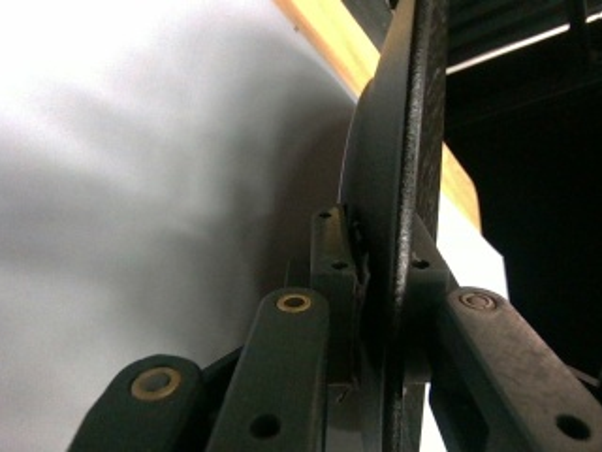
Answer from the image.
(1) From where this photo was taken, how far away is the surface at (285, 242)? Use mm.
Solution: Approximately 158 mm.
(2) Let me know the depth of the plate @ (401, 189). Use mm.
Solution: Approximately 79 mm.
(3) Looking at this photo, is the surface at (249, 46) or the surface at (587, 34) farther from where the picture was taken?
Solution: The surface at (587, 34).
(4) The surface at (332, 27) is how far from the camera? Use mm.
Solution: Approximately 253 mm.
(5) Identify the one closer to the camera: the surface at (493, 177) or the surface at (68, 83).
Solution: The surface at (68, 83).
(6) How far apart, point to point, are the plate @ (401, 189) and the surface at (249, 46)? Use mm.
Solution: Approximately 111 mm.
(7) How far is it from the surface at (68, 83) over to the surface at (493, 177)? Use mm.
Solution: Approximately 1229 mm.
